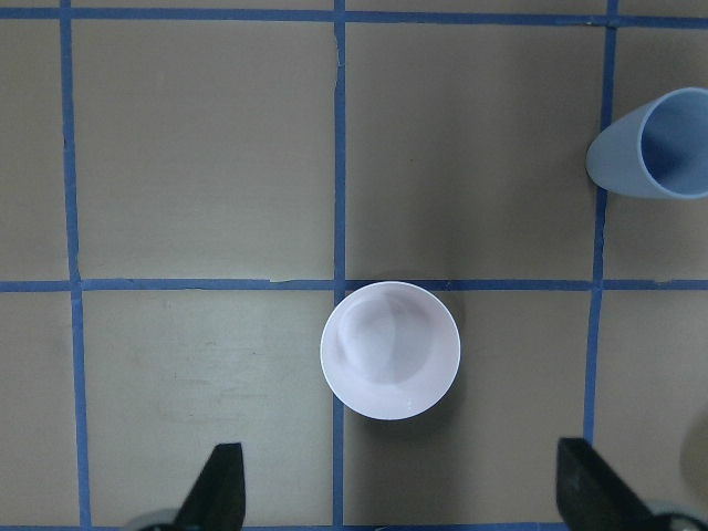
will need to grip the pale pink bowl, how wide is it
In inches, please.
roughly 4.7 inches
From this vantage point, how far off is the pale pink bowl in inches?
roughly 18.7 inches
